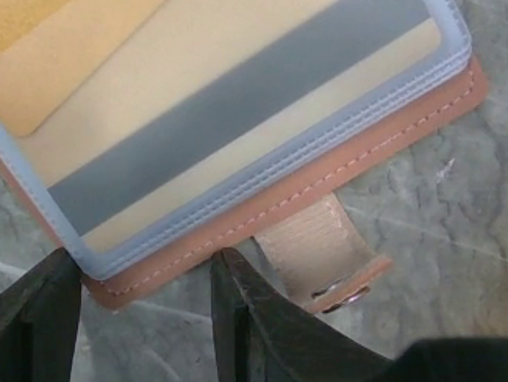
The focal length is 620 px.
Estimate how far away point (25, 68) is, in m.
0.124
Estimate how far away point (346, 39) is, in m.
0.123
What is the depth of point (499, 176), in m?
0.146
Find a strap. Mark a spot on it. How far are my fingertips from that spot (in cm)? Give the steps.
Where the fingertips would meet: pixel (155, 251), depth ~ 14.9 cm
Strap: pixel (324, 263), depth ~ 15.2 cm
Forward = object depth - fingertip depth = 15.2 - 14.9 = 0.3 cm
Right of the fingertips ~ 4.2 cm
Down from the fingertips ~ 0.3 cm
Distance = sqrt(forward**2 + right**2 + down**2) = sqrt(0.3**2 + 4.2**2 + 0.3**2) = 4.2 cm
